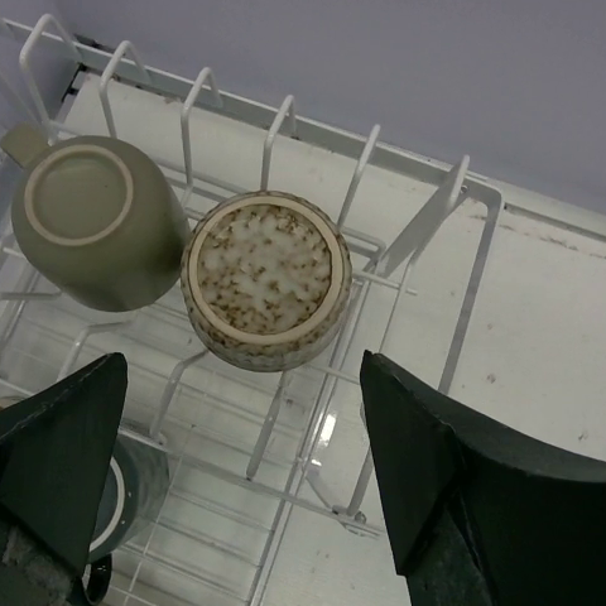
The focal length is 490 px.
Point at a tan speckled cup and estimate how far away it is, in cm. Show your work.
Location: (265, 272)
Opposite edges: (265, 192), (265, 370)
Size in pixels = 370 - 192 = 178 px
Real size ≈ 7.1 cm
Distance from the camera = focal length · real size / size in pixels = 490 · 7.1 / 178 = 19.5 cm
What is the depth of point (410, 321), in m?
0.450
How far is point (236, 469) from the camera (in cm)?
42.4
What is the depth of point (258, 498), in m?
0.419
